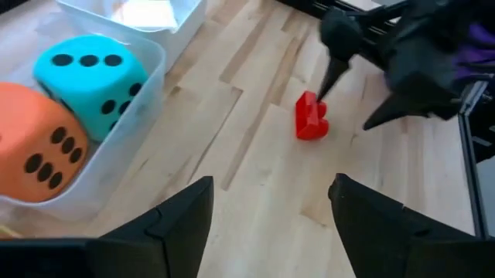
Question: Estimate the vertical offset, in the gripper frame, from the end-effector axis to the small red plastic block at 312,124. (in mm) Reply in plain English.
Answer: For the arm to point straight at the small red plastic block at 312,124, its up/down shift in the end effector's frame is 36 millimetres down.

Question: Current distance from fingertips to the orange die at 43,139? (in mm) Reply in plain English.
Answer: Straight-line range from the fingertips to the orange die at 43,139: 200 millimetres.

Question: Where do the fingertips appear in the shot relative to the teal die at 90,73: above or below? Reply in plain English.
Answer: The fingertips appear below the teal die at 90,73 in the shot.

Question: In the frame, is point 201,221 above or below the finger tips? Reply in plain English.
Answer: In the frame, point 201,221 is below the finger tips.

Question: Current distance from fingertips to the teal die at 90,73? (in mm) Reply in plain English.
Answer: Straight-line range from the fingertips to the teal die at 90,73: 216 millimetres.

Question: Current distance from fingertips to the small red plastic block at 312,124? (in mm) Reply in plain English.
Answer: Straight-line range from the fingertips to the small red plastic block at 312,124: 233 millimetres.

